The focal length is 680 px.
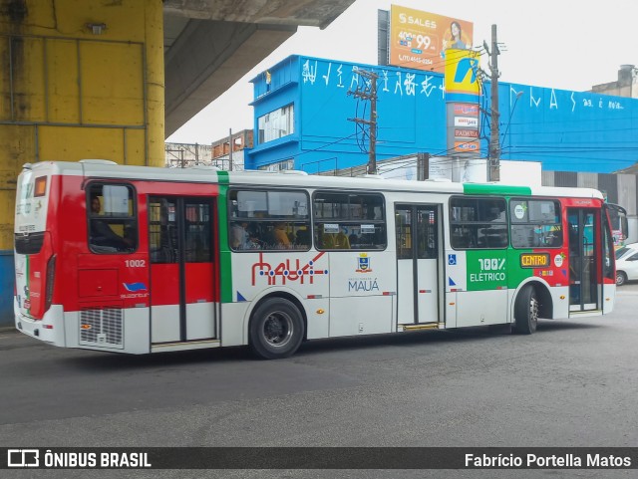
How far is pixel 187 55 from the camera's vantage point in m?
22.7

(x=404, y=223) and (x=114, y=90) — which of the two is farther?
(x=114, y=90)

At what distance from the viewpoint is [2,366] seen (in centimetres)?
990

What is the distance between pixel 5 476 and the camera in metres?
5.20

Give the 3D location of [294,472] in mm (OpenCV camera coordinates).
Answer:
(-193, 1842, 5348)

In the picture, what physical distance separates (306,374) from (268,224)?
2608mm

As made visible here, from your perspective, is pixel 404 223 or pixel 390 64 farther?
pixel 390 64

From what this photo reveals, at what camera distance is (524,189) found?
45.4ft

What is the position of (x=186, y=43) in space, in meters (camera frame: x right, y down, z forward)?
(-4.37, -6.50, 22.42)

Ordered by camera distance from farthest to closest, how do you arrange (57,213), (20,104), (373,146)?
(373,146) → (20,104) → (57,213)

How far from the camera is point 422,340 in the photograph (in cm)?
1324

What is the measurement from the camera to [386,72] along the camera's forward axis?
1861 inches

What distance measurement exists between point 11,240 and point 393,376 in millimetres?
9237

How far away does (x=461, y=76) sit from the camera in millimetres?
49469

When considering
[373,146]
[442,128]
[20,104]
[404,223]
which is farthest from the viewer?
[442,128]

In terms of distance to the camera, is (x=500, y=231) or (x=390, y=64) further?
(x=390, y=64)

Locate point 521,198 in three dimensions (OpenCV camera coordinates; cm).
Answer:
(413, -83, 1379)

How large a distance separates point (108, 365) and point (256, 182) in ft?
11.7

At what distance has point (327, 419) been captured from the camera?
6922mm

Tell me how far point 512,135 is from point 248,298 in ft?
148

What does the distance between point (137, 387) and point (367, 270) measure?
4.71 meters

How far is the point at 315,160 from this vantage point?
45.7 metres

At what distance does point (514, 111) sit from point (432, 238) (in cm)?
4198
